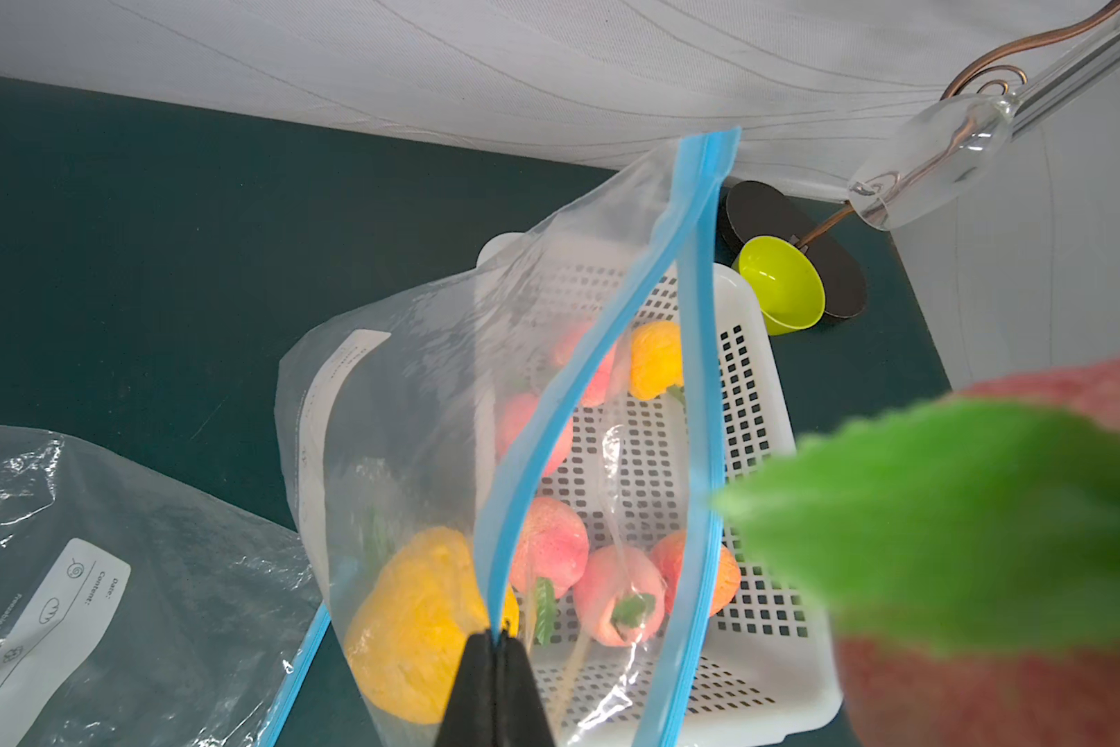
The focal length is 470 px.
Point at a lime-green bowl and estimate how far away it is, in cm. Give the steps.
Position in the image: (779, 284)
Endpoints: (759, 236), (806, 328)
Apparent size = √((806 − 759)² + (328 − 236)²) = 103 px
True size ≈ 11.3 cm
Distance from the camera = focal length × true size / apparent size = 470 × 11.3 / 103 = 51.6 cm
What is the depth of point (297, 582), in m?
0.35
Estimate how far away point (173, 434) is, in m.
0.37
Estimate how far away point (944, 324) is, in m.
0.68
